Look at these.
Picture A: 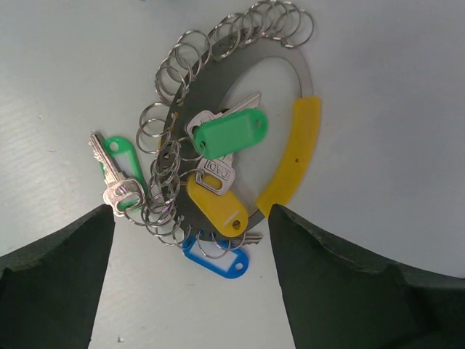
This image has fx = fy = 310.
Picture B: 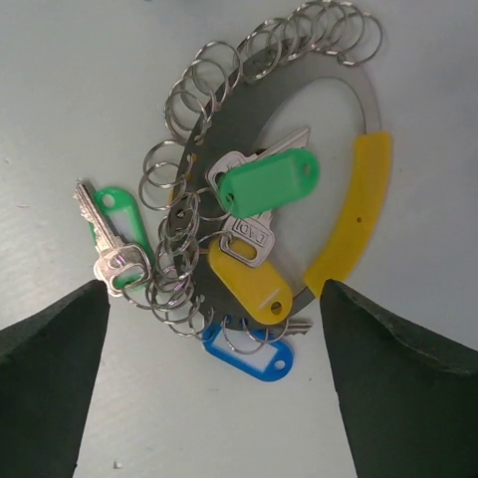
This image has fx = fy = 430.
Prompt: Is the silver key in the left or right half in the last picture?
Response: left

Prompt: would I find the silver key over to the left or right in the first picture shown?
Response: left

